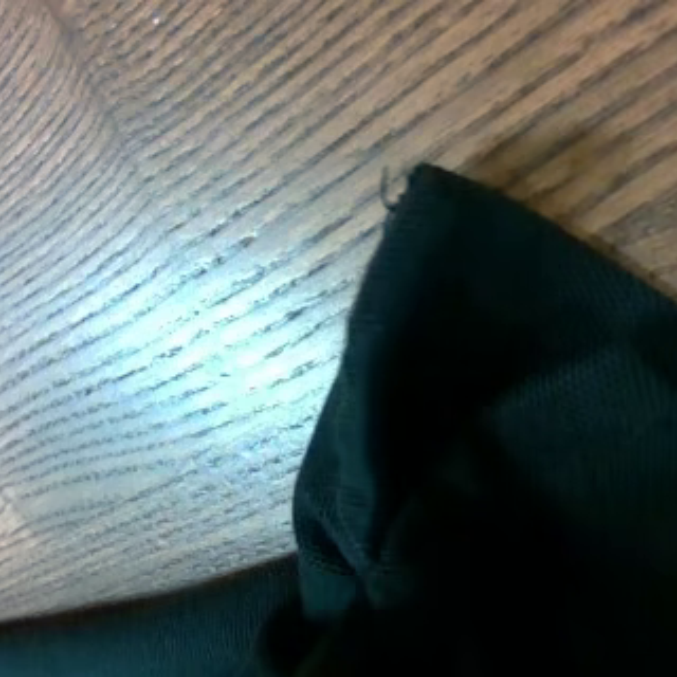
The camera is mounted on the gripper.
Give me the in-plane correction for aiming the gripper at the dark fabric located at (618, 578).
It needs 27 mm right and 8 mm up.
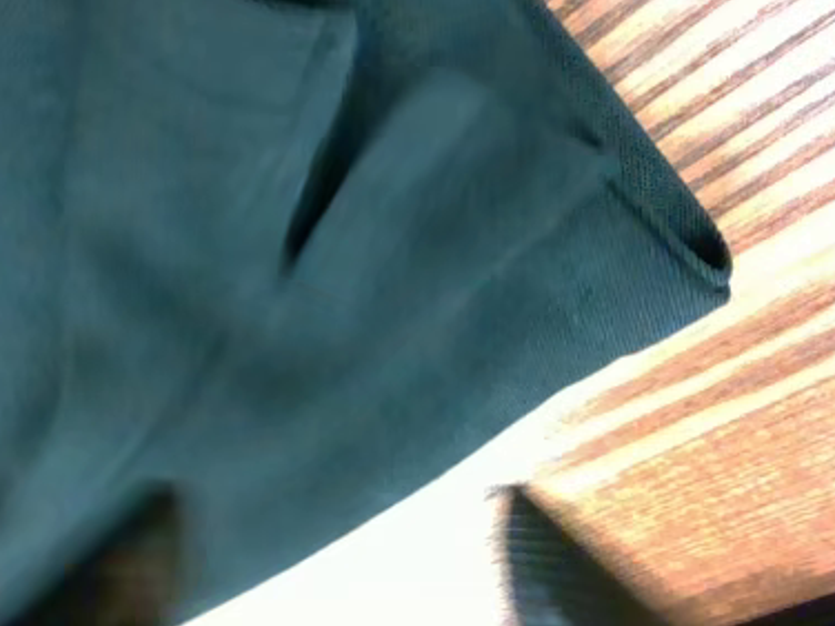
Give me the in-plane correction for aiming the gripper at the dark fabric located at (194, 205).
It needs 30 mm left and 20 mm up.
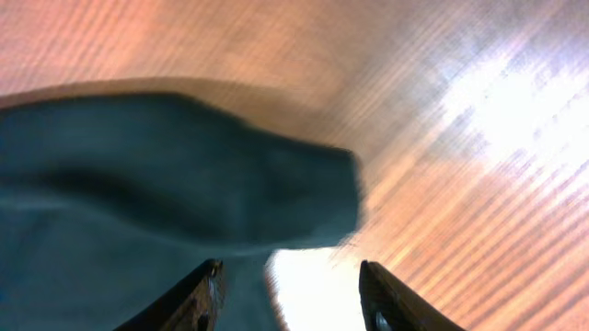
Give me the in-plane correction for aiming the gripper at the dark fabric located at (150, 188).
It needs 64 mm left and 5 mm up.
